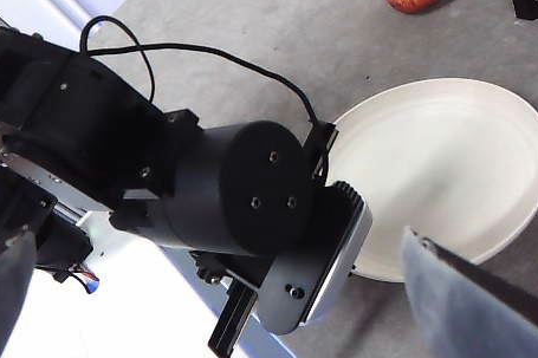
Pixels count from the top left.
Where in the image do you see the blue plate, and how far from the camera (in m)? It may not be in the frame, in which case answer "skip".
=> skip
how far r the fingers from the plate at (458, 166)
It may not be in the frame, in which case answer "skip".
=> 0.361 metres
